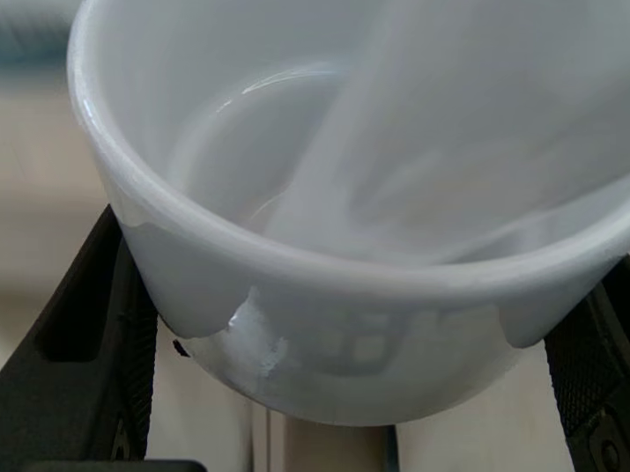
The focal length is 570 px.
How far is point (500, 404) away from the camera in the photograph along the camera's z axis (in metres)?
0.667

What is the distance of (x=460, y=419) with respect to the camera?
68.5 cm

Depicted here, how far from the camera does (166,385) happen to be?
0.722 metres

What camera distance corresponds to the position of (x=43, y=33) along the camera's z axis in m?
0.630

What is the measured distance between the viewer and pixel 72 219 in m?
0.451

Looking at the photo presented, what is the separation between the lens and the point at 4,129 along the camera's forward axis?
51.8cm

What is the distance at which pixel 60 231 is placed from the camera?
0.459m

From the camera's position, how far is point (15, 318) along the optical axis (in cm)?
72.3

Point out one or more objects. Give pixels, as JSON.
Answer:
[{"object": "cup", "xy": [364, 336]}]
